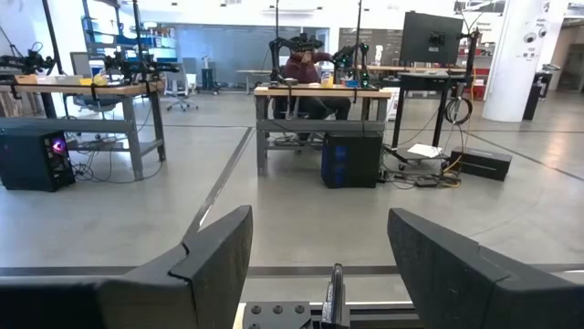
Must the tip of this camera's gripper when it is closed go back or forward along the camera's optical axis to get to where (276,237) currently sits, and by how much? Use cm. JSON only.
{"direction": "forward", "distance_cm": 127.6}

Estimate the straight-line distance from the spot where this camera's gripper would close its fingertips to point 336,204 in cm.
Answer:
157.5

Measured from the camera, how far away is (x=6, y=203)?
168.2cm

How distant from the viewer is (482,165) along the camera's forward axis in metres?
1.998

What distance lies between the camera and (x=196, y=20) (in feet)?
12.807

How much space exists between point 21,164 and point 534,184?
10.529 ft

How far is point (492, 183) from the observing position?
1.853m

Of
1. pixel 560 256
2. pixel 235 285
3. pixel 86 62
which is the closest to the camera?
pixel 235 285

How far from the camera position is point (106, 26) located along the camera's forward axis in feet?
11.447

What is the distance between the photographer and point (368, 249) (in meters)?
1.284

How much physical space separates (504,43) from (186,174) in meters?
3.529

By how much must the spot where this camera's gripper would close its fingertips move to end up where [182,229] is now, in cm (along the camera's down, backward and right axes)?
(28.6, -133.3, -55.6)

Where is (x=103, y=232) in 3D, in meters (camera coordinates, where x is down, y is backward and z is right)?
(0.316, -1.422, -0.927)

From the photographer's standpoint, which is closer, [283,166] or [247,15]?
[283,166]

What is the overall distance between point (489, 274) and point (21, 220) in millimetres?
2084

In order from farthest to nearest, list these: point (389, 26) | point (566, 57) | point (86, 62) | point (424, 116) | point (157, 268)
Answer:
point (566, 57), point (389, 26), point (424, 116), point (86, 62), point (157, 268)

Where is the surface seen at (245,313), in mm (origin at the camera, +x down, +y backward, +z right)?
(127, -256, -42)

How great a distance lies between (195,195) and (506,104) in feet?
11.573

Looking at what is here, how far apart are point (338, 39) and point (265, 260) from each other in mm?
3312

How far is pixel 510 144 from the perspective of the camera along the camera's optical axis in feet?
8.289

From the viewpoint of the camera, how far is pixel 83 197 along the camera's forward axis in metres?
1.747

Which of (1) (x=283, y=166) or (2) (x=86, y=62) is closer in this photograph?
(1) (x=283, y=166)

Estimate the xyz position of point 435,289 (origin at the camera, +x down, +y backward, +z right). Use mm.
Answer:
(32, -77, 37)

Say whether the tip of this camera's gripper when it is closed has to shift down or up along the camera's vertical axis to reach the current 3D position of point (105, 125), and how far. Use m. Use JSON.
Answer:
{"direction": "up", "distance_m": 0.291}

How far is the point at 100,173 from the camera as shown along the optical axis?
2.061m

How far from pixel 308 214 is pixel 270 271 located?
459mm

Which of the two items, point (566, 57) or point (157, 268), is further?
point (566, 57)
